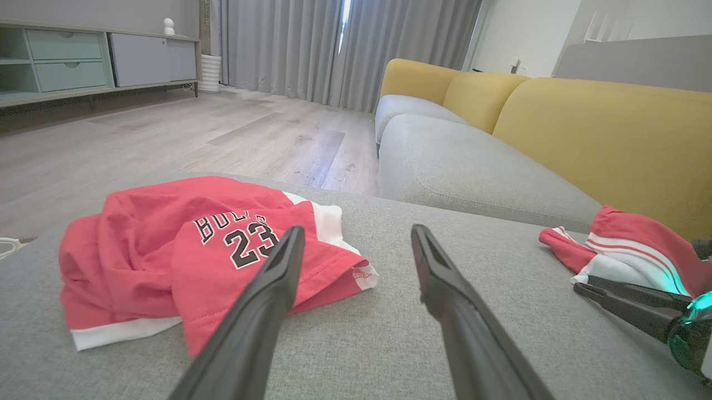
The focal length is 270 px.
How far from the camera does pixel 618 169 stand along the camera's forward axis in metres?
0.728

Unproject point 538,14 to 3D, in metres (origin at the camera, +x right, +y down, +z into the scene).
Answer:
(1.249, -1.349, 1.776)

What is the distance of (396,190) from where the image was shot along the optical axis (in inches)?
28.81

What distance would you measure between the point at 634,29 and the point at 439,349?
2.094 meters

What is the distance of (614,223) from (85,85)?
90.19 inches

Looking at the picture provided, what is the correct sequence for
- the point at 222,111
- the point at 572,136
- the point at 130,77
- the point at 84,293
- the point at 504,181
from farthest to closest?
1. the point at 222,111
2. the point at 130,77
3. the point at 572,136
4. the point at 504,181
5. the point at 84,293

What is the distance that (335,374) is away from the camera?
0.547ft

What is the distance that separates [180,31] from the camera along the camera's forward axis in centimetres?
249.9

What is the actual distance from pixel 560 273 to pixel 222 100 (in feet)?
9.694

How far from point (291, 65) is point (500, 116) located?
2736mm

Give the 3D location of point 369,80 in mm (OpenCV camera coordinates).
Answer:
(173, -1620, 3332)

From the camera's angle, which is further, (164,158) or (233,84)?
(233,84)

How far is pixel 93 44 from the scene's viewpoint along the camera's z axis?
1.439m

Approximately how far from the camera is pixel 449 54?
10.328 ft

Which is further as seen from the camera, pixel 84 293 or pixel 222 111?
pixel 222 111

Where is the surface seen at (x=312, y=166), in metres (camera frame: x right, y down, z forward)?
(-0.238, -0.252, 1.498)

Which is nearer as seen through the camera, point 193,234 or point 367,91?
point 193,234

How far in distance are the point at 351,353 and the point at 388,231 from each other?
163mm

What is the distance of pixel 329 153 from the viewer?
174.4 centimetres

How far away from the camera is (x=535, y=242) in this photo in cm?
36.2

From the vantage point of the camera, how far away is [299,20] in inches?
121.18

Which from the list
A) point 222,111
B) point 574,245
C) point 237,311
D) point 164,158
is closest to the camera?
point 237,311

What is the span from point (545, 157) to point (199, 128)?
1902 millimetres
